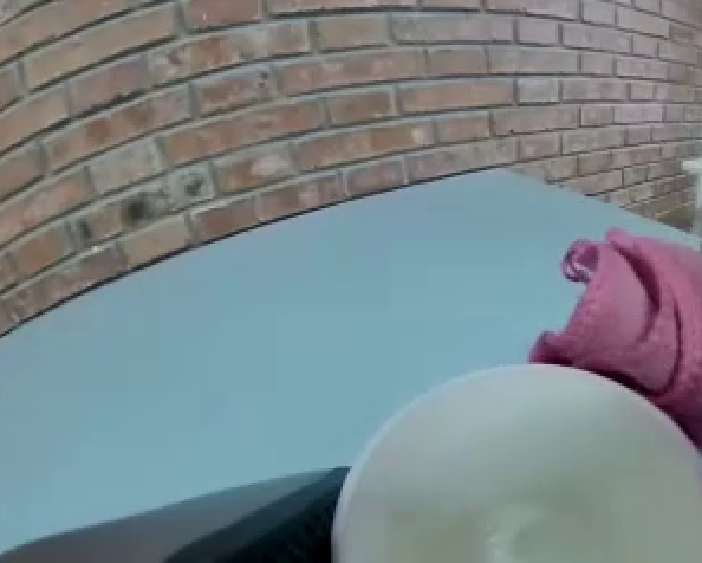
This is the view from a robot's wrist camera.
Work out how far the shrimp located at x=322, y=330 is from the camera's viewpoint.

No shrimp in this image

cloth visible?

Yes

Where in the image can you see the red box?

Not found

